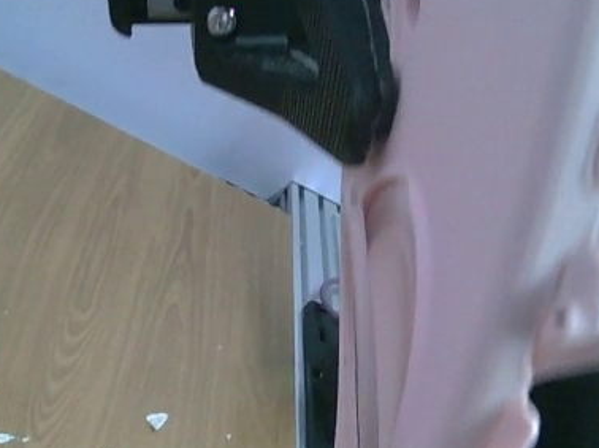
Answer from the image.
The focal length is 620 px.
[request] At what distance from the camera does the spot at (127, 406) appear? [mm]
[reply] About 427 mm from the camera.
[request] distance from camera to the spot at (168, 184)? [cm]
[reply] About 64.4 cm from the camera.
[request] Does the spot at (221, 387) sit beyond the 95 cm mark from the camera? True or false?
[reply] False
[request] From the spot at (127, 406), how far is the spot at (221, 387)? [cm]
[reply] Close to 8.6 cm.
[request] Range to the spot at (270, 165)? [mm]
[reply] About 767 mm.
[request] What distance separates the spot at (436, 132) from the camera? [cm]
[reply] I'd estimate 7.6 cm.
